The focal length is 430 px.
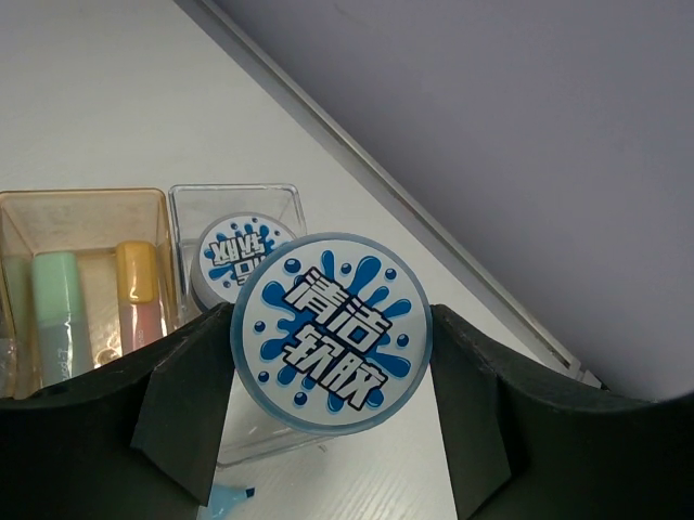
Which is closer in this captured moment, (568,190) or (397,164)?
(568,190)

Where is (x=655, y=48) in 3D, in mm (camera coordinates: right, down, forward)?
(187, -133, 257)

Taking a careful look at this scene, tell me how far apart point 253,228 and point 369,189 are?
0.184m

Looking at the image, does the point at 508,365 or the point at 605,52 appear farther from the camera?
the point at 605,52

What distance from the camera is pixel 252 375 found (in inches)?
4.97

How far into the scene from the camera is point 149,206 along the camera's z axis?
0.246 meters

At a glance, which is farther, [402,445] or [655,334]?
[655,334]

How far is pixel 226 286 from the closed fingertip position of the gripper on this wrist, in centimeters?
9.7

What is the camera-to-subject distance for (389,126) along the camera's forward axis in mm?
409

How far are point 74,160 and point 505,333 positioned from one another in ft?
1.240

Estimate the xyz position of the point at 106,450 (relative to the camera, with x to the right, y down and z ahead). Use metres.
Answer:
(-0.039, 0.029, 0.067)

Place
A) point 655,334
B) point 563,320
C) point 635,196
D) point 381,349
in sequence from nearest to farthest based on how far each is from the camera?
point 381,349, point 635,196, point 655,334, point 563,320

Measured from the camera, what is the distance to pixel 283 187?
0.281 m

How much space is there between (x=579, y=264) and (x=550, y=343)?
89mm

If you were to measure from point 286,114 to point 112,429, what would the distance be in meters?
0.366

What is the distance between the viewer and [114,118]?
323 mm

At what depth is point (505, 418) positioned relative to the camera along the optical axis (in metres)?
0.073

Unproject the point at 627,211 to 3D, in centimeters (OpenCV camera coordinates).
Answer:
(21.4, -4.2, 32.5)

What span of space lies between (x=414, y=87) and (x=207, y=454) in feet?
1.123

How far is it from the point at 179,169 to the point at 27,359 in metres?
0.169

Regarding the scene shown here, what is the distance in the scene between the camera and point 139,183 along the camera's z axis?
309 millimetres

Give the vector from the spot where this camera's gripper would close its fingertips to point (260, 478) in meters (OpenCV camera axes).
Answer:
(-0.050, 0.116, 0.113)

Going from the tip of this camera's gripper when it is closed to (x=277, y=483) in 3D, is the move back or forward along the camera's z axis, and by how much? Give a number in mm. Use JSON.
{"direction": "forward", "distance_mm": 116}

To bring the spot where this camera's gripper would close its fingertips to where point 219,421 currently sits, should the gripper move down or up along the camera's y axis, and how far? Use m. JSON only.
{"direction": "down", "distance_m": 0.029}

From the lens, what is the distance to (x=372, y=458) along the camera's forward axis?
29.6 cm

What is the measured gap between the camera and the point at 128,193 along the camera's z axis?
9.33 inches

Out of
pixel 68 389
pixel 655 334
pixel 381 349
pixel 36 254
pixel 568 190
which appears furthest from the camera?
pixel 655 334
